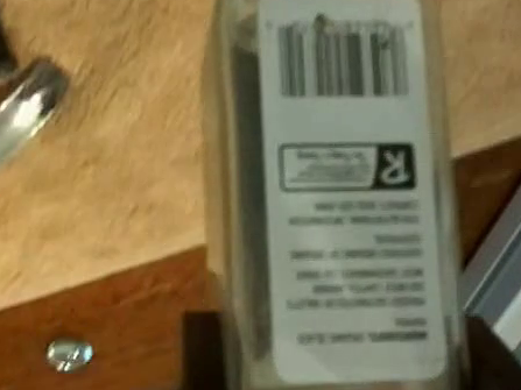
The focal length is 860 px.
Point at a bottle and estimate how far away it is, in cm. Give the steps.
Pixel: (324, 112)
Edge pixels: (210, 271), (455, 253)
Size in pixels = √((455 − 210)² + (271 − 253)²) = 246 px
Real size ≈ 4.4 cm
Depth = focal length × real size / size in pixels = 860 × 4.4 / 246 = 15.4 cm
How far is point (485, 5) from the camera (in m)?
0.309
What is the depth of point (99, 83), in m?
0.309
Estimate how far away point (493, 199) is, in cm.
37.5
